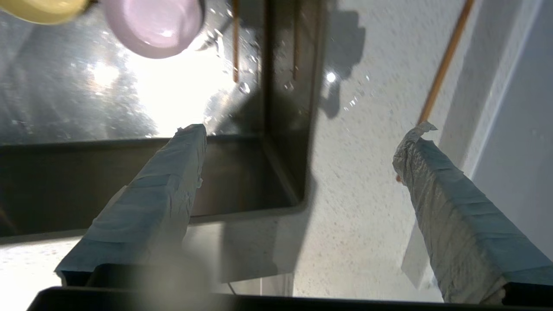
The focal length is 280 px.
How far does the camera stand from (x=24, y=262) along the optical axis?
0.943ft

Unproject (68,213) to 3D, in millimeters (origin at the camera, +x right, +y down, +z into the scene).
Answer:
(-255, 70, 338)

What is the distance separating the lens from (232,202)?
34.8 centimetres

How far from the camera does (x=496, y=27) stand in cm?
25.6

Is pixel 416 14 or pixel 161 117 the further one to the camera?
pixel 161 117

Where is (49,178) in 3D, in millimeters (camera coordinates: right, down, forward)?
(-325, 31, 394)

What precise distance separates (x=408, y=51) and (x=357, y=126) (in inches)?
3.44

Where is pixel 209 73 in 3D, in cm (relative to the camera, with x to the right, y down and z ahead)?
(-11.0, -13.4, 45.1)

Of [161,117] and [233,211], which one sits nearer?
[233,211]

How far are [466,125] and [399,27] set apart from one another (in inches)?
4.92

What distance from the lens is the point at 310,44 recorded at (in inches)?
10.58

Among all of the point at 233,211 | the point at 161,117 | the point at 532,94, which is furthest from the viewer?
the point at 161,117

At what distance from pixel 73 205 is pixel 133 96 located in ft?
0.599

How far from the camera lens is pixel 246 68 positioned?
17.97 inches

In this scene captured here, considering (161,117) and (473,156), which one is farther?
(161,117)

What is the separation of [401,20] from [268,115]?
24.5cm

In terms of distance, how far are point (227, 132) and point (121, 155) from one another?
0.174 m

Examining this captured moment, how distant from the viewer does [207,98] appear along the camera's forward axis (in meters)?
0.462

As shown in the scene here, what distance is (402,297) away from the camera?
17.80 inches

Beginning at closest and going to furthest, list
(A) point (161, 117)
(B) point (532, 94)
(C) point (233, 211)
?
(B) point (532, 94), (C) point (233, 211), (A) point (161, 117)

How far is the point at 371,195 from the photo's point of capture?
0.343 metres

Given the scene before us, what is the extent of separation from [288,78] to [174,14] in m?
0.208

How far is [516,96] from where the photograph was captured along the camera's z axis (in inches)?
9.97
